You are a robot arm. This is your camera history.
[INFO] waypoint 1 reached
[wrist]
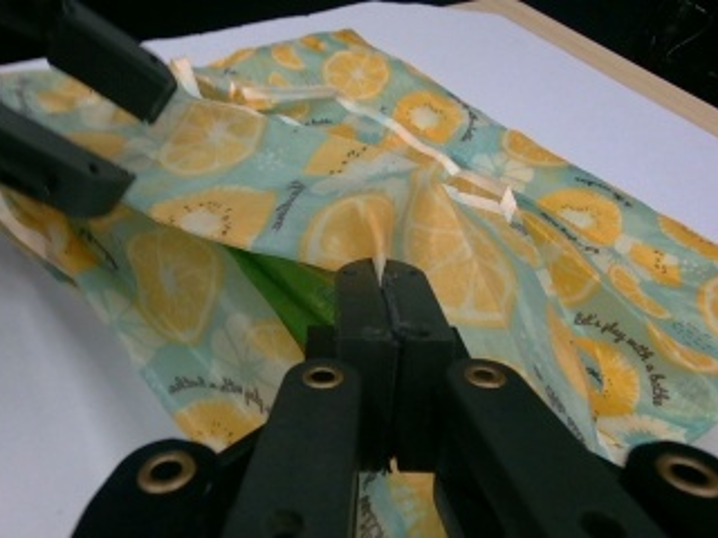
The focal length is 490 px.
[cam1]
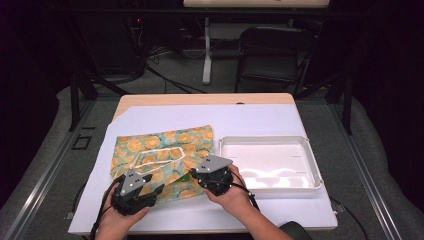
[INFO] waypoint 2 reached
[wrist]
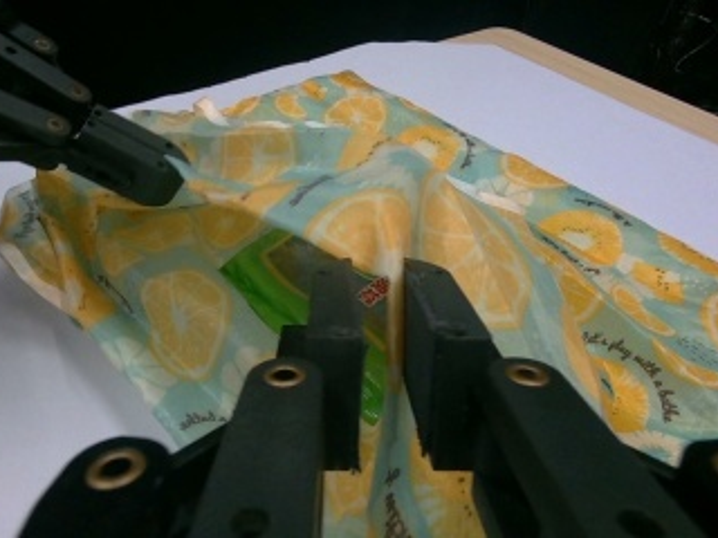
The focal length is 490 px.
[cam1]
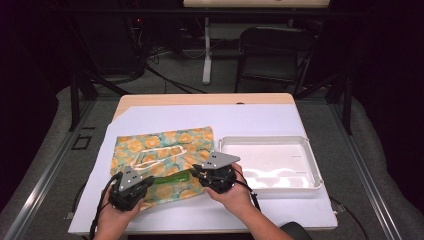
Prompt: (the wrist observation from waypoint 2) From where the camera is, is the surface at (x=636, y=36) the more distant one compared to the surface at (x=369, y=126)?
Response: yep

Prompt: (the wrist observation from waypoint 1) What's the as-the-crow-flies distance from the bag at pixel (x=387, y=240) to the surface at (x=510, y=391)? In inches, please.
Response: about 2.9 inches

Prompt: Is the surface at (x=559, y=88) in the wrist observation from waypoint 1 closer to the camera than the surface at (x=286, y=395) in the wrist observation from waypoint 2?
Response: nope

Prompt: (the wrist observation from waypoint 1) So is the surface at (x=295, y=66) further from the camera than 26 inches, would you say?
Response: nope

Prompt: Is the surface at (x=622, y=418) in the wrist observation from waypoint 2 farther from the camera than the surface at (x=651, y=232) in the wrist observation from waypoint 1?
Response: nope

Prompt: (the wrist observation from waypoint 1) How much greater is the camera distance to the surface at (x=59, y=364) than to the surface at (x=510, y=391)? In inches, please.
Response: about 5.2 inches

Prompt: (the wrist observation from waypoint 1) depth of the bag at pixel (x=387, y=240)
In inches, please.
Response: about 5.4 inches

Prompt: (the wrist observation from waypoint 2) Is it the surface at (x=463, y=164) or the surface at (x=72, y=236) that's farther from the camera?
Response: the surface at (x=463, y=164)

